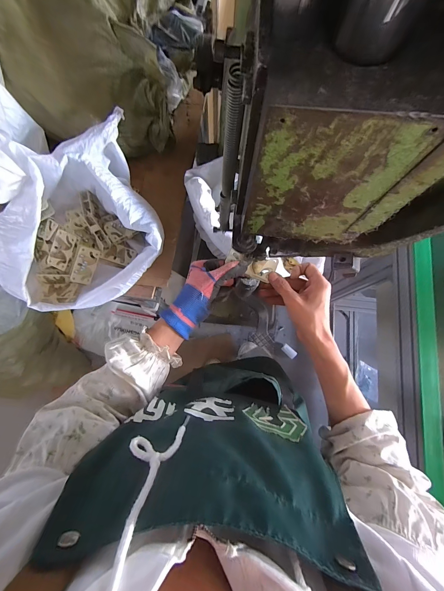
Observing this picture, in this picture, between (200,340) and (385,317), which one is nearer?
(385,317)

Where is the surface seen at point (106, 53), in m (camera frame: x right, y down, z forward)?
(-0.240, -0.505, 0.537)

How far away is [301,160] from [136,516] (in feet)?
0.770

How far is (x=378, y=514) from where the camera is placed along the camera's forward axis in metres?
0.260

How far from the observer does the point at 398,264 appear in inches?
27.66

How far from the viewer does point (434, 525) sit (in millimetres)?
253

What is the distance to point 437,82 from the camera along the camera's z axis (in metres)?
0.104

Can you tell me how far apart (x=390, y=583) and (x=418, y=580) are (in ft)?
0.055

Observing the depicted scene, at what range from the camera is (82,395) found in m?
0.351

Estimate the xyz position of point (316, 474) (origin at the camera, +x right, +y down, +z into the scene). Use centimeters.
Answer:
(8.7, 16.7, 24.0)

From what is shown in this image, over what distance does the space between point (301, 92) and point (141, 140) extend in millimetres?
606

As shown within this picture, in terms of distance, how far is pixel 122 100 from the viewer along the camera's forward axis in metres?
0.559

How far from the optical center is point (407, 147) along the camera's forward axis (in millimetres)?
119

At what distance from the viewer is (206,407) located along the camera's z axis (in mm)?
323

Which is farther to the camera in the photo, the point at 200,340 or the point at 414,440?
the point at 200,340

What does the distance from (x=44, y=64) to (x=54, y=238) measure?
0.337 meters

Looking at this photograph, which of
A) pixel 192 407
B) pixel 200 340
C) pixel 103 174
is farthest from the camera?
pixel 200 340

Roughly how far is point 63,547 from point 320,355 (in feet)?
1.015

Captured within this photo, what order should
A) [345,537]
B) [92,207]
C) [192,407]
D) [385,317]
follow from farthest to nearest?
[385,317], [92,207], [192,407], [345,537]

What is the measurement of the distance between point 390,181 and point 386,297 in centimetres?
73.6

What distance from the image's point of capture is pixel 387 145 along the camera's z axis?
11.9 centimetres

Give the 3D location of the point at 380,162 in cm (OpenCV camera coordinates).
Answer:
(8.0, -6.7, 13.0)
